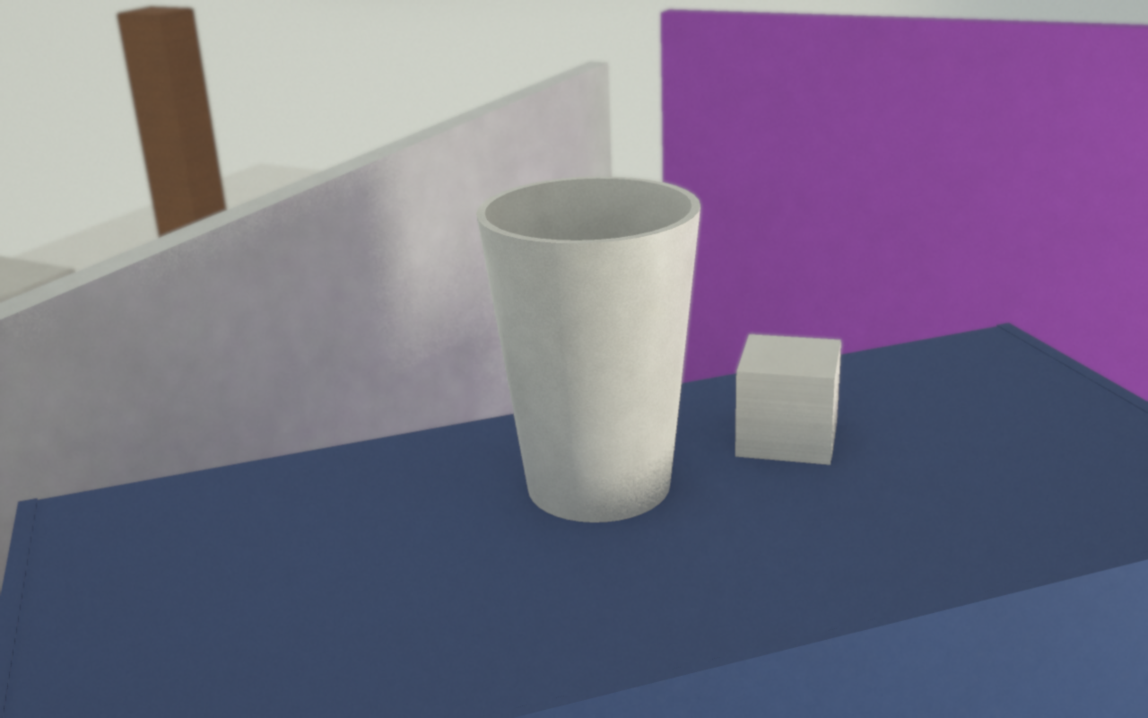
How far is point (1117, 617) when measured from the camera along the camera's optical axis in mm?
420

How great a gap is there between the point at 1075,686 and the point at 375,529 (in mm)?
256

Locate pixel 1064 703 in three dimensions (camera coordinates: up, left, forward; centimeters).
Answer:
(-12.1, -17.2, 42.9)

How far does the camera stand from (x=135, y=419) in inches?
27.02

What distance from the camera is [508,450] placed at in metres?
0.504

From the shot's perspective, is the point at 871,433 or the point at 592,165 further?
the point at 592,165

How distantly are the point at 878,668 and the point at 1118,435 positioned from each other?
6.77 inches

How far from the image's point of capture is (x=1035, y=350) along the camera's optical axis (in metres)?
0.572

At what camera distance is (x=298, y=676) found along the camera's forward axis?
37.6 centimetres

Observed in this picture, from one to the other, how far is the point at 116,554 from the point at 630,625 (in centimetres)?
19.2

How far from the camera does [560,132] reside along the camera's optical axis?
42.40 inches

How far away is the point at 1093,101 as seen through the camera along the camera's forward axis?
0.940 metres

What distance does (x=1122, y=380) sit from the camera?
1011mm

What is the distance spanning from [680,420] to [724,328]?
65.6 centimetres

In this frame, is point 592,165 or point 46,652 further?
point 592,165

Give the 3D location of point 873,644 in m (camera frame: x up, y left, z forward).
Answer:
(-0.091, -0.095, 0.389)
